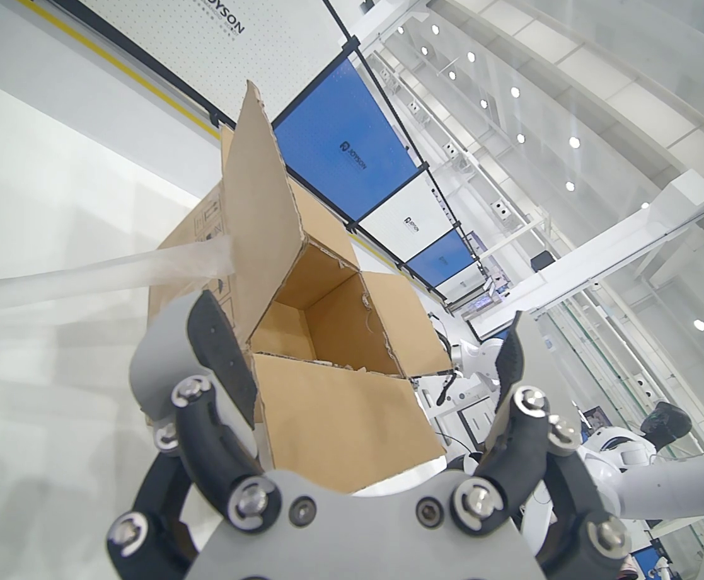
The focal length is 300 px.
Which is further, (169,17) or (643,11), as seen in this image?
(643,11)

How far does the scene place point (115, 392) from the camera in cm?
29.6

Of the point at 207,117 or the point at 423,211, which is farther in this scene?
the point at 423,211

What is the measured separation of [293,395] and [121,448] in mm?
177

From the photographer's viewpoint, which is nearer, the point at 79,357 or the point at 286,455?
the point at 286,455

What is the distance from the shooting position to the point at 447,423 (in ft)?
8.251

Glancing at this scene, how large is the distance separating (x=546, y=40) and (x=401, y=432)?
8.381 meters

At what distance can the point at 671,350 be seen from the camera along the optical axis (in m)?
5.361

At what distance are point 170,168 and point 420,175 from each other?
8.007ft

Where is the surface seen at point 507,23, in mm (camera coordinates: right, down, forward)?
(3217, -5582, 5922)

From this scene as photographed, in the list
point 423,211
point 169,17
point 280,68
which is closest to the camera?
point 169,17

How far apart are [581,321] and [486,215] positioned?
3.119 metres

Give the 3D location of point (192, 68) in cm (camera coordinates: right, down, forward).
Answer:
(-103.4, -143.3, 194.8)

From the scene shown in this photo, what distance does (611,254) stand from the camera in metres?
5.233

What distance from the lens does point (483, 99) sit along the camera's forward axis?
22.661 ft

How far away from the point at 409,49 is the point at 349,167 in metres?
6.652

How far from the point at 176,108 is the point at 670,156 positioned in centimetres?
747.2

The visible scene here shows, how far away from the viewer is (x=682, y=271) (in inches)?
212.03

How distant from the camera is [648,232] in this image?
5066 millimetres

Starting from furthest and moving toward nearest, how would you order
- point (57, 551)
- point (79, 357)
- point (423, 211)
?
point (423, 211), point (79, 357), point (57, 551)

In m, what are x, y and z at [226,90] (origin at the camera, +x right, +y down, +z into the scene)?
(-0.877, -1.389, 2.118)

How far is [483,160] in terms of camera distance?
23.037 feet

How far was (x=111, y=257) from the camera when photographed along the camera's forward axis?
1.232 ft
